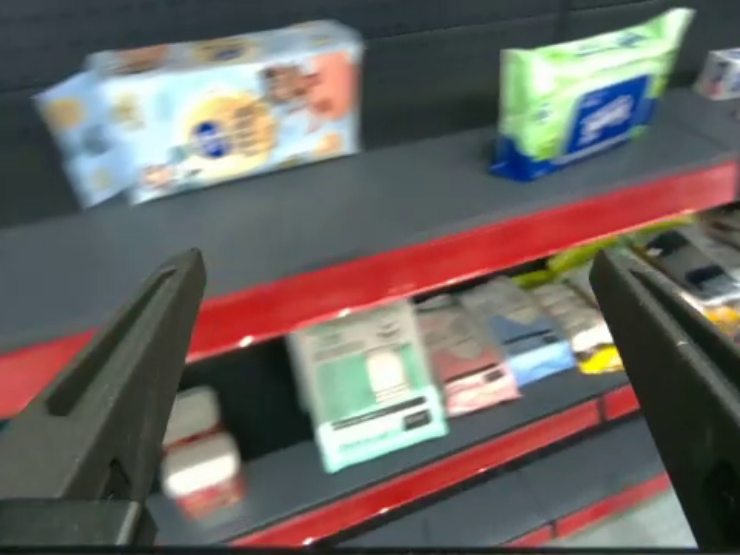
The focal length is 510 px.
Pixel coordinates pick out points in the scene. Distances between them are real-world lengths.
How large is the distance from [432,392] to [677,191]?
0.407 m

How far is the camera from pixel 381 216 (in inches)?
16.75

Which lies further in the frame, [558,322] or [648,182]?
[558,322]

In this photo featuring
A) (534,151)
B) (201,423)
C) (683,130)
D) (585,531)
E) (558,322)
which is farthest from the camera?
(585,531)

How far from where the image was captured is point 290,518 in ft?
2.155

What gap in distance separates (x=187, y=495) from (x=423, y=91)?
588 mm

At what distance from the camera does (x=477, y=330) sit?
83.9cm

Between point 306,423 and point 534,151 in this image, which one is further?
point 306,423

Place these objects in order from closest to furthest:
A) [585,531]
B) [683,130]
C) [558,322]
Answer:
[683,130], [558,322], [585,531]

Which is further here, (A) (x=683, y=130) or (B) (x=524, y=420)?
(B) (x=524, y=420)

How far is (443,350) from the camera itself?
81.1 cm

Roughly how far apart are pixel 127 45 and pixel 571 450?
3.709ft

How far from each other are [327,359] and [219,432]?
174mm

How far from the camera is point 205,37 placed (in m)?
0.553

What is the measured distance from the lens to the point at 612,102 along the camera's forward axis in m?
0.447

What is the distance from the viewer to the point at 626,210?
461 millimetres

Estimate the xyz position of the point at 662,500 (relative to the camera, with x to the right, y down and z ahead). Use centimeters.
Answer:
(67.6, 51.7, 117.7)

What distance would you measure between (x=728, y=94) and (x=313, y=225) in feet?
1.674

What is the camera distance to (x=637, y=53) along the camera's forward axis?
1.441ft

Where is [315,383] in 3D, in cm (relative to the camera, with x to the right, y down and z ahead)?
(-7.8, 14.8, 70.8)

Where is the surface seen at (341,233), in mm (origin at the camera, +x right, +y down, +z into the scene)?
(-24, -35, 410)

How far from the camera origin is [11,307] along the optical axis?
361 millimetres

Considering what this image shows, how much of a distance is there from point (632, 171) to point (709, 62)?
247mm
